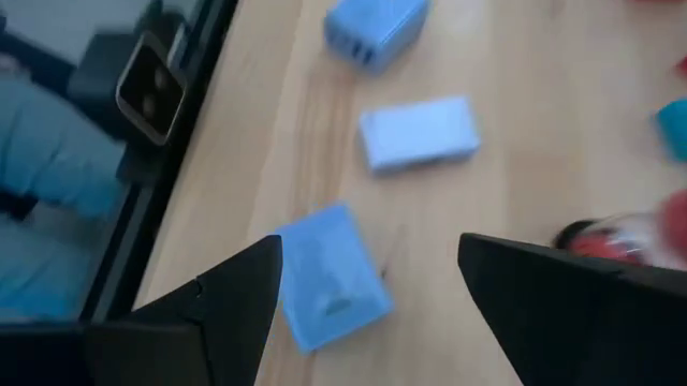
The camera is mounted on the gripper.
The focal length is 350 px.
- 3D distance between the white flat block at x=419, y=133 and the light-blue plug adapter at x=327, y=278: 9.5 centimeters
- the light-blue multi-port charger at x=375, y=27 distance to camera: 21.0 centimeters
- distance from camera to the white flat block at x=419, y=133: 19.5 centimeters
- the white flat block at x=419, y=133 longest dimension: 6.6 centimeters
